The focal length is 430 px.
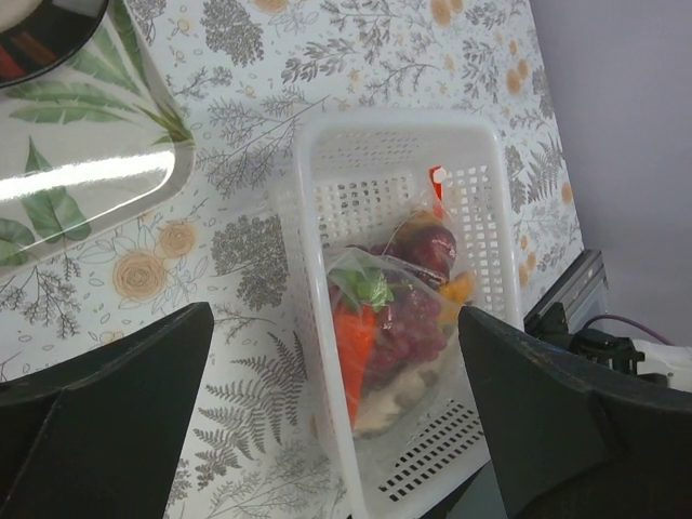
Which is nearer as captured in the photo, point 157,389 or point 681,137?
point 157,389

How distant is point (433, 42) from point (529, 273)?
38.2cm

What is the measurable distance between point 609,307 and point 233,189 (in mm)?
852

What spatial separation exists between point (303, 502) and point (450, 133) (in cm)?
39.9

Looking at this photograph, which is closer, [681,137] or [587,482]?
[587,482]

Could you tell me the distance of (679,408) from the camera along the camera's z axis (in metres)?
0.061

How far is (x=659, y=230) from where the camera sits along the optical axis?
0.747 metres

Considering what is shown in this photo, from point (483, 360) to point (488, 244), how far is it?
1.245 feet

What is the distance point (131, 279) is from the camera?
326 millimetres

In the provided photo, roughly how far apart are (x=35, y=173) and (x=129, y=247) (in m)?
0.077

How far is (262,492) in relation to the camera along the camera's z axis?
1.298 ft

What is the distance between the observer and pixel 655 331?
0.837 m

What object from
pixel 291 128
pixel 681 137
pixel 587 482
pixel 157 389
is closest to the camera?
pixel 587 482

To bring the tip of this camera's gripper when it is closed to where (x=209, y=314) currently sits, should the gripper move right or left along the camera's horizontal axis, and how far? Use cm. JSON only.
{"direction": "left", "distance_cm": 4.4}

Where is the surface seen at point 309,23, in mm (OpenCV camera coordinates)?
(-28, -242, 424)

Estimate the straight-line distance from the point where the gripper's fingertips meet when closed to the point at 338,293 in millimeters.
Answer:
185

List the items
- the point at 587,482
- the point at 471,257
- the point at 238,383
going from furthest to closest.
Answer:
the point at 471,257 → the point at 238,383 → the point at 587,482

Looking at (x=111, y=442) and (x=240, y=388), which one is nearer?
(x=111, y=442)

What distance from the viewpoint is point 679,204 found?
0.705m

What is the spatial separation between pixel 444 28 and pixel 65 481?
0.622 m

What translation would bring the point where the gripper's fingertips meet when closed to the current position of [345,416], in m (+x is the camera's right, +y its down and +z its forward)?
(0.007, 0.099, 0.174)

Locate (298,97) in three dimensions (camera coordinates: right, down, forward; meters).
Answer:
(-0.038, -0.163, 0.417)

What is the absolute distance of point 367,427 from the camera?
1.338ft

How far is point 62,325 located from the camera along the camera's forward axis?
299 mm

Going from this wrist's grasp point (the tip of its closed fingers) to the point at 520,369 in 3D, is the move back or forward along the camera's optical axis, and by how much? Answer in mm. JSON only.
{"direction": "back", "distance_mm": 49}

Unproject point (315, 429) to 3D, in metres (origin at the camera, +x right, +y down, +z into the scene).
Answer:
(-0.023, 0.170, 0.432)

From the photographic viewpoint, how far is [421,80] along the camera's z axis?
52.5 centimetres
